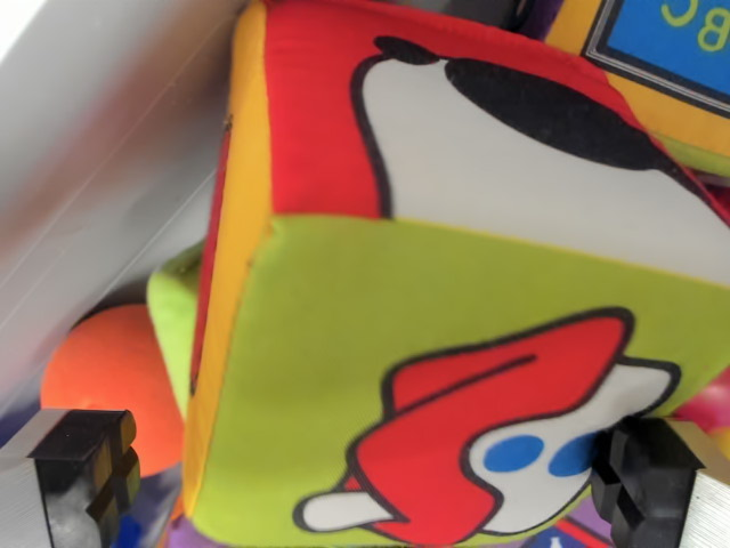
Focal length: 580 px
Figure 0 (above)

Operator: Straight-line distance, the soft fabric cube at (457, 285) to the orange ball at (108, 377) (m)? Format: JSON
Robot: {"answer_m": 0.150}
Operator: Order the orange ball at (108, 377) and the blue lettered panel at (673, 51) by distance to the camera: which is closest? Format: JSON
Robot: {"answer": "blue lettered panel"}
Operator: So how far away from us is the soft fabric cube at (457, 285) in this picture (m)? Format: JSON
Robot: {"answer_m": 0.069}
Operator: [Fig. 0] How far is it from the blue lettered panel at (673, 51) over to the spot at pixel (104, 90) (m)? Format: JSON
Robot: {"answer_m": 0.121}
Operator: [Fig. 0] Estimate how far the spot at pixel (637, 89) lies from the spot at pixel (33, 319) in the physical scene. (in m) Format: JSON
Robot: {"answer_m": 0.171}
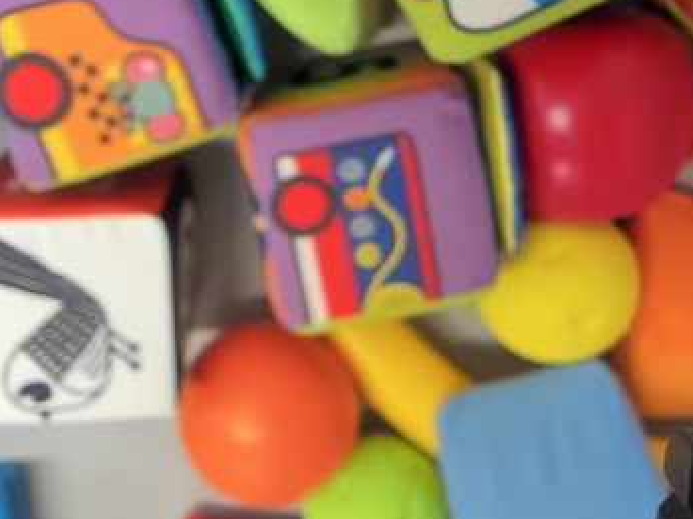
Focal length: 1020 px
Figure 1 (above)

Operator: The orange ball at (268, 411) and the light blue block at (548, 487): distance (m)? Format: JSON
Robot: {"answer_m": 0.107}
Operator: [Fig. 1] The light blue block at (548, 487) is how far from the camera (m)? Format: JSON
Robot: {"answer_m": 0.391}
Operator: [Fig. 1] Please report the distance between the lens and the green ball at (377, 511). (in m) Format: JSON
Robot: {"answer_m": 0.412}
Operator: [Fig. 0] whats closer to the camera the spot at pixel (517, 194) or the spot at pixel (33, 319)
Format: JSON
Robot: {"answer": "spot at pixel (517, 194)"}
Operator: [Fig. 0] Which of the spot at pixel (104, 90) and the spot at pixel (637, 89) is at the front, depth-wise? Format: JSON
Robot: {"answer": "spot at pixel (104, 90)"}
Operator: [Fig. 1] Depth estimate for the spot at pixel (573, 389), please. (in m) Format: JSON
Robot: {"answer_m": 0.402}
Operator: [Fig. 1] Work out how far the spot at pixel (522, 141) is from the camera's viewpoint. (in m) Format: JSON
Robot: {"answer_m": 0.359}
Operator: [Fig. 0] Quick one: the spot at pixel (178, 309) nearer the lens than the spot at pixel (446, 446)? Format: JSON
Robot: {"answer": false}
